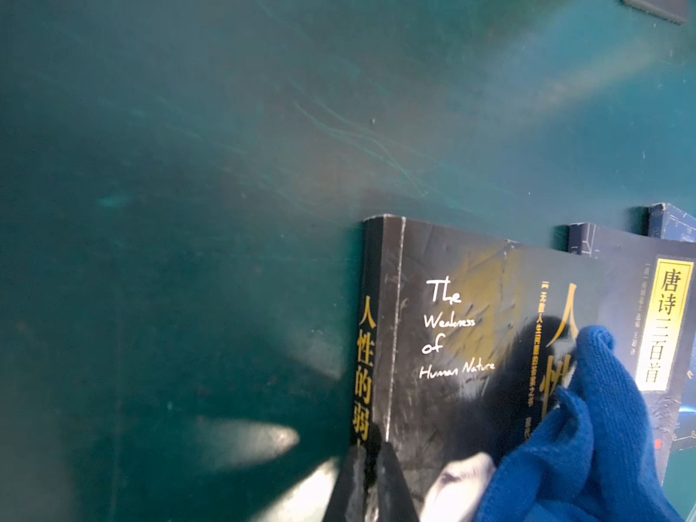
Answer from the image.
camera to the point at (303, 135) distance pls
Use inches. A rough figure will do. About 3 inches.
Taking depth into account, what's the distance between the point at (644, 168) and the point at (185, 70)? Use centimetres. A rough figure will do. About 29 centimetres apart.
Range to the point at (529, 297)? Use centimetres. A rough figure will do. 13 centimetres, roughly.
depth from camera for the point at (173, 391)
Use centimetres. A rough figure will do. Estimated at 8 centimetres.
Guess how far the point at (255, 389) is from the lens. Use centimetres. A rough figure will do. Looks like 8 centimetres.
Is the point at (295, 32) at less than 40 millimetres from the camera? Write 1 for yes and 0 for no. 0
